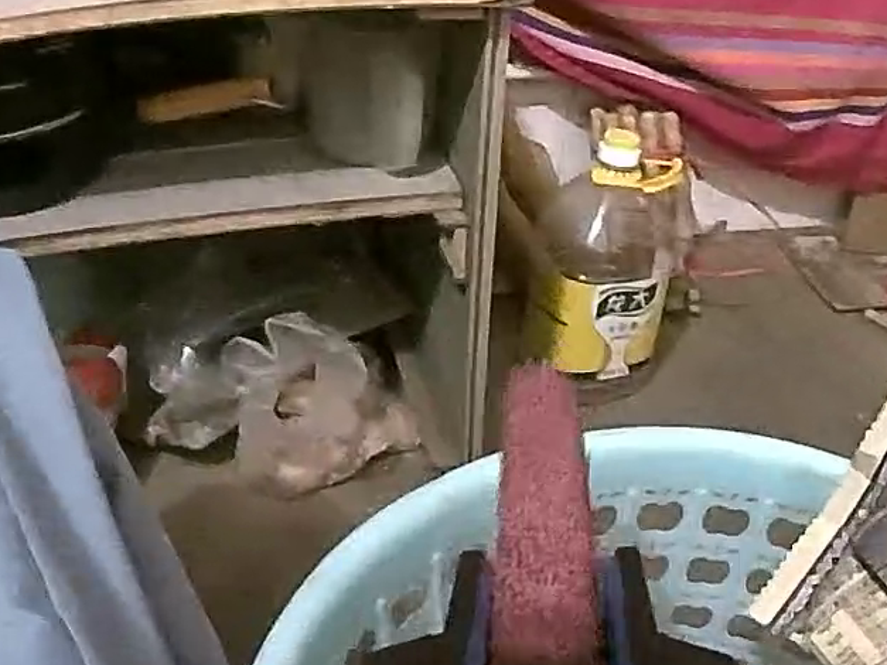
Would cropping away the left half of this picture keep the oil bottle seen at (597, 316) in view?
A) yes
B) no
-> A)
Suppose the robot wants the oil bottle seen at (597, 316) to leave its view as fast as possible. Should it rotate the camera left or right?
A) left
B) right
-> A)
